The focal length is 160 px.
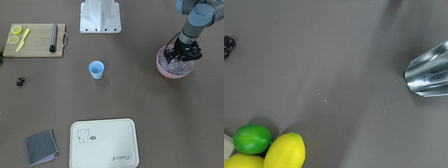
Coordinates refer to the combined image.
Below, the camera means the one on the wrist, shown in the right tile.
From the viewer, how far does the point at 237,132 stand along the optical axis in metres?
0.292

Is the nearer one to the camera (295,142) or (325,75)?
(295,142)

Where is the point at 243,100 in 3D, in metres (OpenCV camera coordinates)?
(-0.198, 0.036, 0.345)

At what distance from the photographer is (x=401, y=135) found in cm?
30.4

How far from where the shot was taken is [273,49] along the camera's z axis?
0.349 metres

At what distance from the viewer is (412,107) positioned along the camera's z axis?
307 millimetres

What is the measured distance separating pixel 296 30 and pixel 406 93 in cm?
25.9

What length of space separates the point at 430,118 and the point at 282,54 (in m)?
0.321

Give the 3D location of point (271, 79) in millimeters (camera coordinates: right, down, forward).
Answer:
(-137, -8, 343)

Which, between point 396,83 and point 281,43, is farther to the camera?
point 281,43

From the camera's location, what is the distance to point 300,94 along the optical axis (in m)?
0.333

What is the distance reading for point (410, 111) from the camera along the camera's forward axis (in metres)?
0.307

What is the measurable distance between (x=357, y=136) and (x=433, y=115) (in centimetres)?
14.8

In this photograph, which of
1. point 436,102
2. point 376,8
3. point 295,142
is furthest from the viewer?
point 376,8

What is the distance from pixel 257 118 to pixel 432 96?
0.350m

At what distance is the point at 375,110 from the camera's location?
314 millimetres

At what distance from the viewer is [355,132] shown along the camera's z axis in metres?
0.314
